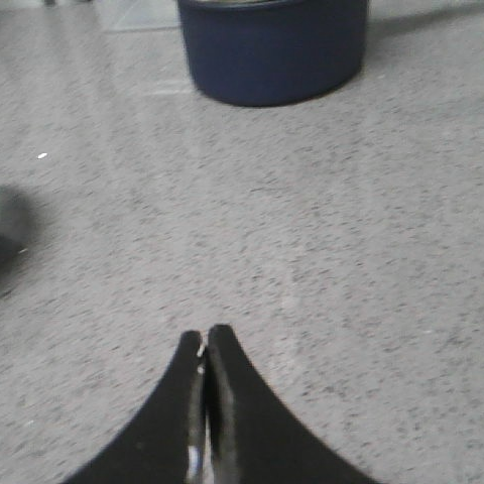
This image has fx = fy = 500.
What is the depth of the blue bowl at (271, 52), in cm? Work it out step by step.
Real span ≈ 14.8 cm
Edge pixels: (187, 52), (363, 52)
Span in the image = 363 - 187 = 176 px
Distance from the camera = focal length · real span / span in the image = 500 · 14.8 / 176 = 42.0 cm
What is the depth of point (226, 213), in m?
0.325
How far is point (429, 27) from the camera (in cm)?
47.2
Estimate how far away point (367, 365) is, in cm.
23.4
